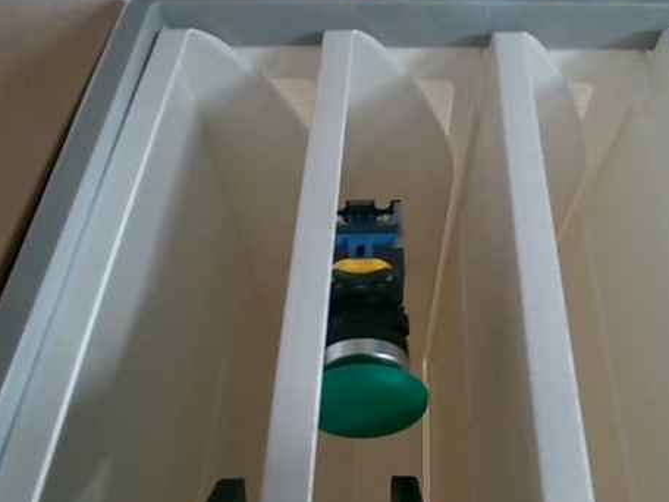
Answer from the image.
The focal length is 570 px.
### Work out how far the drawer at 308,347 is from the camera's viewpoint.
0.152 meters

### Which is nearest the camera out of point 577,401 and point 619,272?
Point 577,401

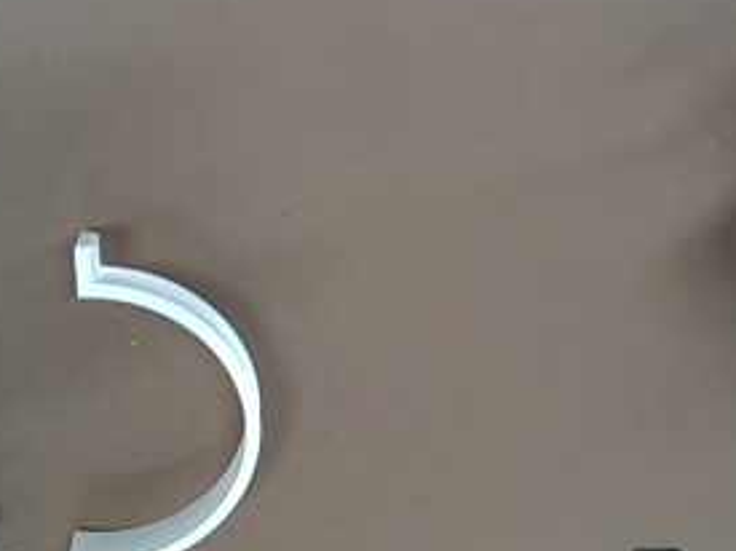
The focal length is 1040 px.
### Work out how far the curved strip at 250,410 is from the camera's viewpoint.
0.519 meters

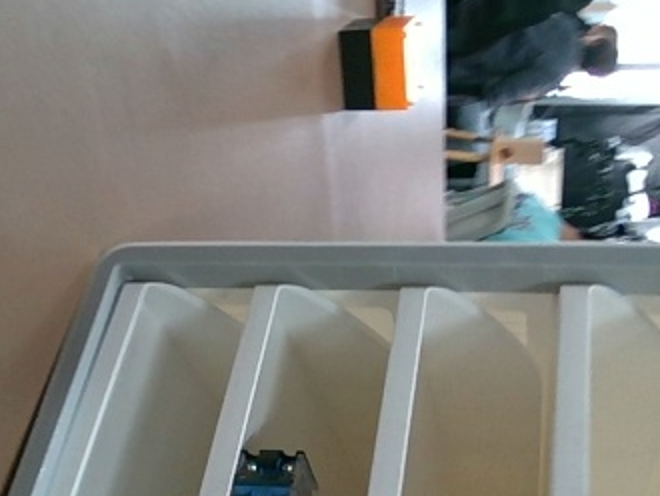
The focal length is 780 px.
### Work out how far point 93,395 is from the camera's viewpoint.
0.324 meters

